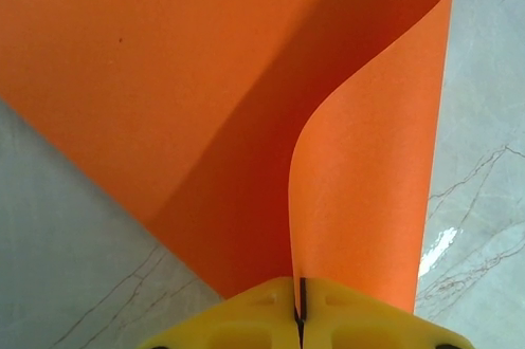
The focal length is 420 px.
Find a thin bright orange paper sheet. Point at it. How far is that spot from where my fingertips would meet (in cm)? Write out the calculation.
Where the fingertips would meet: at (301, 301), depth ≈ 9.3 cm
Thin bright orange paper sheet: at (227, 50), depth ≈ 8.5 cm
Forward = object depth - fingertip depth = 8.5 - 9.3 = -0.8 cm
Right of the fingertips ≈ -1.5 cm
Down from the fingertips ≈ -5.4 cm
Straight-line distance = √(forward² + right² + down²) = √((-0.8)² + (-1.5)² + (-5.4)²) = 5.7 cm
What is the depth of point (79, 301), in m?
0.078
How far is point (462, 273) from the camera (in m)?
0.131
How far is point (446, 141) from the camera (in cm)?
12.3
